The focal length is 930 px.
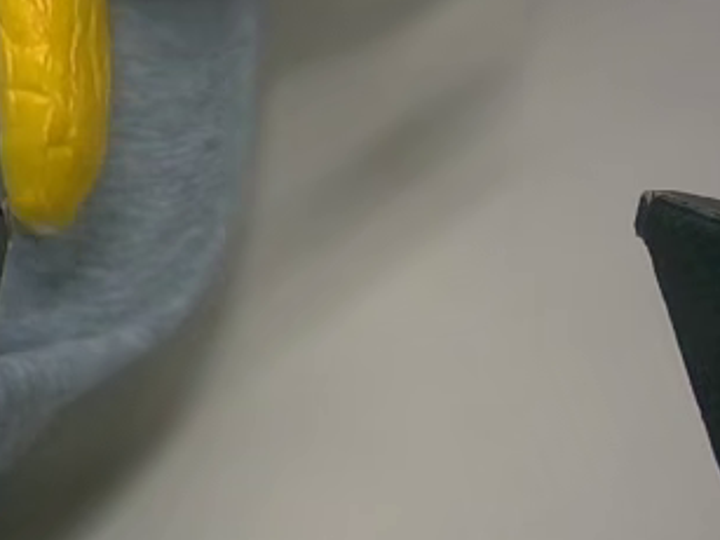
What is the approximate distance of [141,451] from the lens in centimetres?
18.4

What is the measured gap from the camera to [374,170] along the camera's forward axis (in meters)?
0.227

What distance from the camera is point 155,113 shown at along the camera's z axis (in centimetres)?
19.5

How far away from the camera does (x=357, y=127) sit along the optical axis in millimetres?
232

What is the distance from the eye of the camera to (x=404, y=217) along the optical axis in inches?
8.74

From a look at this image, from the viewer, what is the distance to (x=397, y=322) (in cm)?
20.8

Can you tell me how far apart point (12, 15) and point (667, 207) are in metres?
0.122

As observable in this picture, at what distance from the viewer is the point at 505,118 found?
242 mm

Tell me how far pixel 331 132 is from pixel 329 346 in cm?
5.7

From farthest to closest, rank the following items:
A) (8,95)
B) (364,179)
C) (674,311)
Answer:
(364,179)
(8,95)
(674,311)

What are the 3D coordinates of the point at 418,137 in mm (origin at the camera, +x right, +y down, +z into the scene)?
(14, -33, 234)

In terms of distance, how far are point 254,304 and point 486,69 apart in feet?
0.313

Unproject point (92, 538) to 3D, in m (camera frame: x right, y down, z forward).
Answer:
(-0.051, 0.051, 0.176)

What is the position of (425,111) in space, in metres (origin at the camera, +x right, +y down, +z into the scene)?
(0.016, -0.041, 0.239)

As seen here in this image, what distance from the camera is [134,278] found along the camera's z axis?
178mm

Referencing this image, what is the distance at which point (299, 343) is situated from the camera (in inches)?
7.92

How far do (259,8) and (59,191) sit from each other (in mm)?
84

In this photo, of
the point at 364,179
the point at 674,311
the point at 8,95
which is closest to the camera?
the point at 674,311

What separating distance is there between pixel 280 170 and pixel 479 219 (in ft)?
0.159

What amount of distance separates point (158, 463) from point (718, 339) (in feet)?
0.399

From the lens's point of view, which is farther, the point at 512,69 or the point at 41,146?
the point at 512,69

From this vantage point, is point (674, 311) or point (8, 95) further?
point (8, 95)
